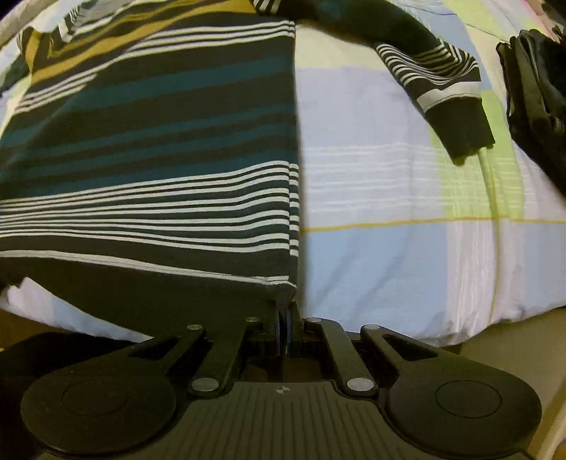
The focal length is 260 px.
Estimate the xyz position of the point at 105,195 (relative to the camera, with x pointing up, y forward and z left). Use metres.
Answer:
(0.045, 0.208, 0.165)

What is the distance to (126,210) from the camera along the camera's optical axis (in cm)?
20.7

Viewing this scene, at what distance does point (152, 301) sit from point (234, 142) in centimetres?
14.4

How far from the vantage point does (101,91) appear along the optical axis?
215mm

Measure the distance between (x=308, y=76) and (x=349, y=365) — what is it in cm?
25.2

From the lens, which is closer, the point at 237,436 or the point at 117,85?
the point at 237,436

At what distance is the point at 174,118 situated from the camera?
0.214m

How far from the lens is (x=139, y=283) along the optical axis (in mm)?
176

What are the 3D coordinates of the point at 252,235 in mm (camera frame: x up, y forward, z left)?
(5, 186, 19)

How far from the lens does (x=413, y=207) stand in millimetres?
213

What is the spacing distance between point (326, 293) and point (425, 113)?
0.204m

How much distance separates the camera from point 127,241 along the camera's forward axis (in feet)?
0.656

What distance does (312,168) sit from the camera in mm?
217

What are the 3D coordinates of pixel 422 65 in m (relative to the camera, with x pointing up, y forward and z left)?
(0.206, 0.221, -0.166)

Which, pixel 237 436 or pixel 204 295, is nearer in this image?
pixel 237 436

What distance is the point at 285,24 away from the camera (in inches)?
8.79

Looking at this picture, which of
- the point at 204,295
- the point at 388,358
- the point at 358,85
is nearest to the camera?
the point at 388,358

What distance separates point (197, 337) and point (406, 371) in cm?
6.6

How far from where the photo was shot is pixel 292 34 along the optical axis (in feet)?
0.731

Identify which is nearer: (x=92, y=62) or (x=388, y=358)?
(x=388, y=358)

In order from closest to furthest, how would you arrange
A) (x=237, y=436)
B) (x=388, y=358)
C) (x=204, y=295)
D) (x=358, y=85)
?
(x=237, y=436) < (x=388, y=358) < (x=204, y=295) < (x=358, y=85)

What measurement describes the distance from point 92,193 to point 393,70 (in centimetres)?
33.1

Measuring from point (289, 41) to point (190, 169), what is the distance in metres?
0.176
